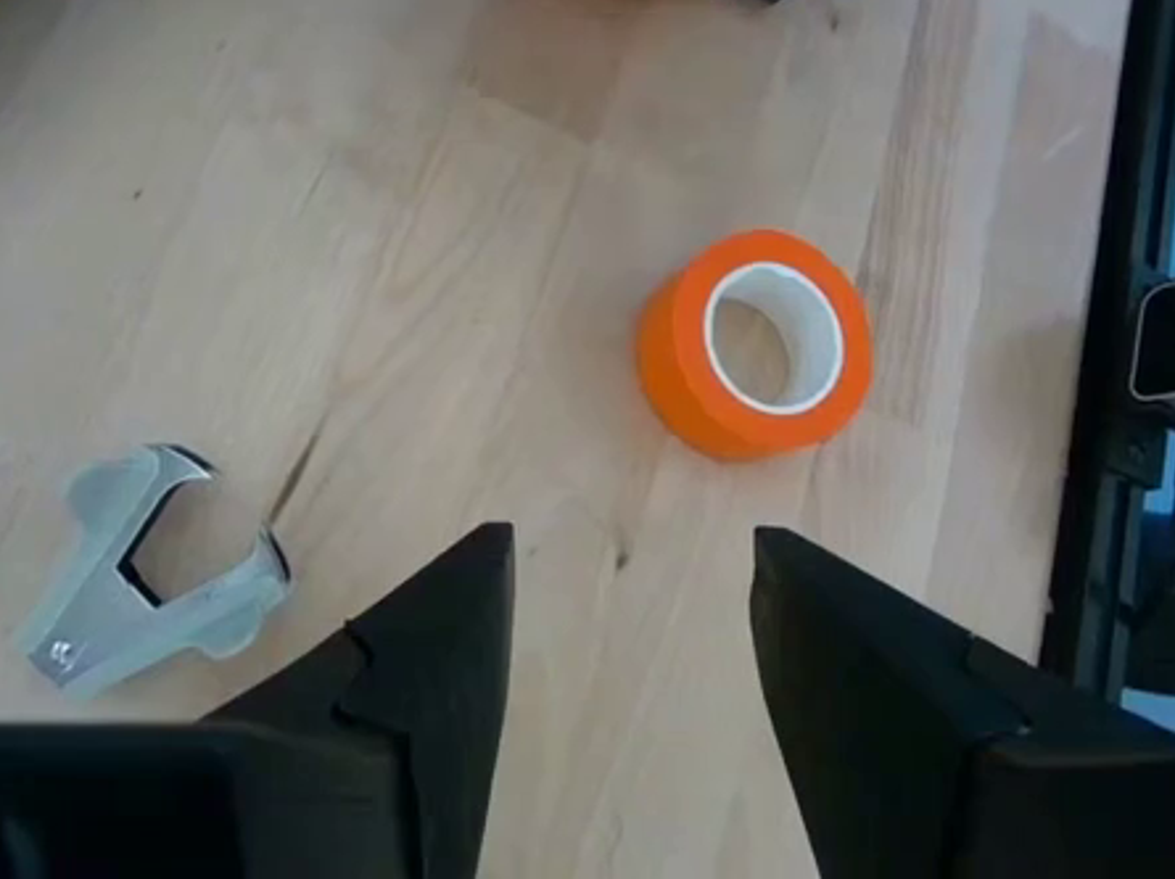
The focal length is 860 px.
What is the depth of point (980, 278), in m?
0.29
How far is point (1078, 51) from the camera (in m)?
0.33
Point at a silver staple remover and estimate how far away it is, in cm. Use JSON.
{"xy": [104, 629], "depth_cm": 17.8}
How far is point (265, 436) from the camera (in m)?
0.21
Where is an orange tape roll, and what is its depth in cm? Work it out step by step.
Position in the image: (761, 270)
Opposite edges: (671, 426), (846, 277)
Size in the image = √((846 - 671)² + (426 - 277)²) = 230 px
True size ≈ 6.5 cm
Distance = focal length × true size / size in the image = 860 × 6.5 / 230 = 24.3 cm
